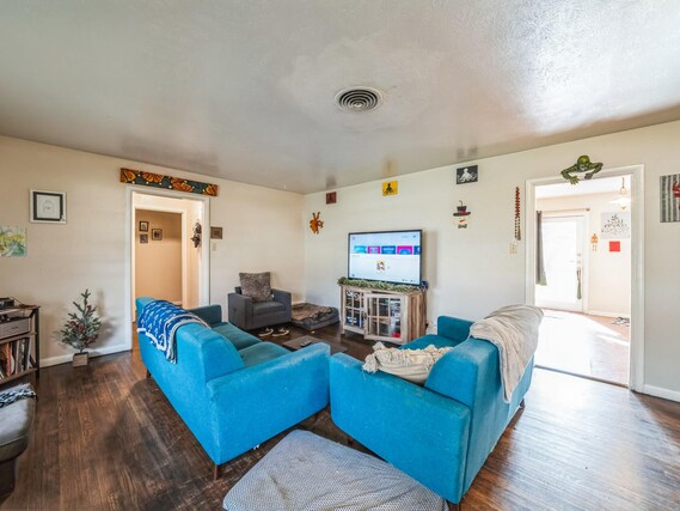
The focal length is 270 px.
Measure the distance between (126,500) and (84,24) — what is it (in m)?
2.43

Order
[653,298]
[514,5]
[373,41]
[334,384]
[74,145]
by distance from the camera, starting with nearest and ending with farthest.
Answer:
[514,5]
[373,41]
[334,384]
[653,298]
[74,145]

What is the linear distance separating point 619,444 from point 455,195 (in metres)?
2.75

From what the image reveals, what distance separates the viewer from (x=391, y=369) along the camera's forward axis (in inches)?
61.9

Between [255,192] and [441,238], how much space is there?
3.24 meters

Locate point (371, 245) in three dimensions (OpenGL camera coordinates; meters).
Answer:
(0.50, 0.15, -4.34)

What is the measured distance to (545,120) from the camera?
91.8 inches

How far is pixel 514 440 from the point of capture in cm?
189

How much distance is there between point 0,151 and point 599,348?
23.7 feet

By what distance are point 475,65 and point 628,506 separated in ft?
8.33

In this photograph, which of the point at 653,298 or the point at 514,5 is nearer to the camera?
the point at 514,5

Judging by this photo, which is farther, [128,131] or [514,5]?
[128,131]

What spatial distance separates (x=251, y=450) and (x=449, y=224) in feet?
10.7

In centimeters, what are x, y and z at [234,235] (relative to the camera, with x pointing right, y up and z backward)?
(-176, 34, -465)

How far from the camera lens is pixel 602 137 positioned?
104 inches

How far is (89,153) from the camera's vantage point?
10.8 feet

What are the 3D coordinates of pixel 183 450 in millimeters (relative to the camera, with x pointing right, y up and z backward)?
(-1014, -1265, -1801)

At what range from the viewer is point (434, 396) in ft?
4.49

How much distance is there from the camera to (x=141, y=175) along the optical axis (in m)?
3.62

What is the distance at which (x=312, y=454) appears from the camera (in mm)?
1722

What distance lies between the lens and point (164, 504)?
1416 mm

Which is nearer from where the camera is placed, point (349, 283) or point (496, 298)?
point (496, 298)

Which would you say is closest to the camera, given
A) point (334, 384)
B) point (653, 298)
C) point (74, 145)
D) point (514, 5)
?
point (514, 5)
